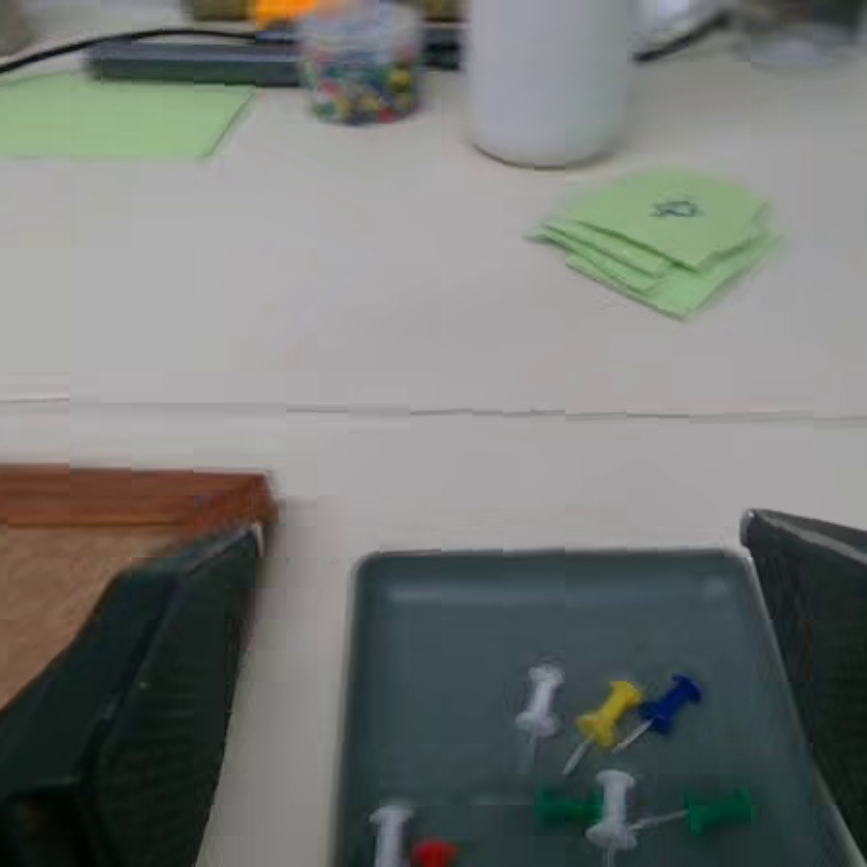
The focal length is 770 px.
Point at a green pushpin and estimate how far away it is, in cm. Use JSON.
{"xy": [554, 807], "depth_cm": 16.9}
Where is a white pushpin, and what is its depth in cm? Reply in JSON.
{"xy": [538, 720], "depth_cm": 18.1}
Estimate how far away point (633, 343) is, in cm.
27.6
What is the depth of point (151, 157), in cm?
38.5
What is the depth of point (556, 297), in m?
0.298
